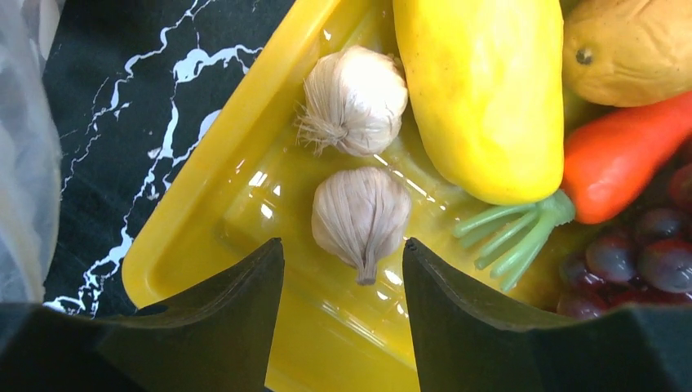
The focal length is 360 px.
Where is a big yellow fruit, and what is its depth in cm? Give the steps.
Pixel: (481, 90)
Edges: (410, 102), (562, 101)
Apparent size = sqrt((562 - 410)^2 + (102 - 101)^2) = 152 px
Actual size ≈ 6.0 cm
Distance = focal length * actual size / apparent size = 360 * 6.0 / 152 = 14.2 cm
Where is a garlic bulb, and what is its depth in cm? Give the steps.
Pixel: (359, 212)
Edges: (328, 253), (397, 181)
Apparent size = sqrt((397 - 328)^2 + (253 - 181)^2) = 100 px
Actual size ≈ 4.4 cm
Distance = focal length * actual size / apparent size = 360 * 4.4 / 100 = 15.8 cm
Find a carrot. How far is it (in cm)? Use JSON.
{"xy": [628, 163], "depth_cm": 15.3}
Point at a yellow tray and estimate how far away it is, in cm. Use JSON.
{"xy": [208, 204], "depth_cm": 14.4}
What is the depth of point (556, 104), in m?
0.139
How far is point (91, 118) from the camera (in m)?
0.182
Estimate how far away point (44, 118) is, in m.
0.177
